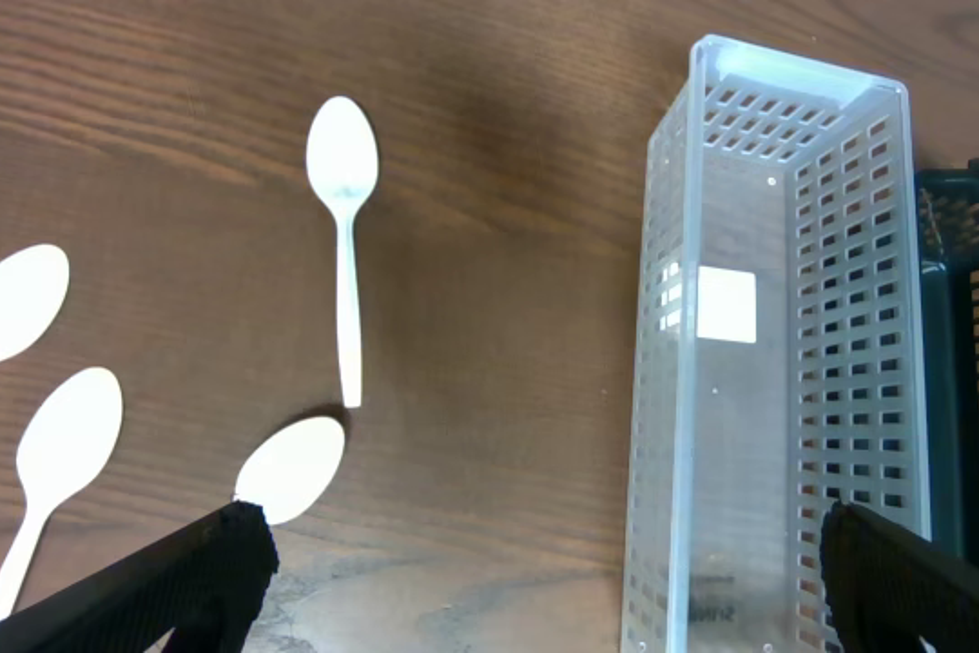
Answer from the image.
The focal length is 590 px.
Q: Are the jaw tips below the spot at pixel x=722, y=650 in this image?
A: no
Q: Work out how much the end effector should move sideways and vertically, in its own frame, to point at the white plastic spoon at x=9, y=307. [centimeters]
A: left: 25.6cm, then down: 4.3cm
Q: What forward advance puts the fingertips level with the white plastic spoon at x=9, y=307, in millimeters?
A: 186mm
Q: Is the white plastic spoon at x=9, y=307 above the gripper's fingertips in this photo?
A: yes
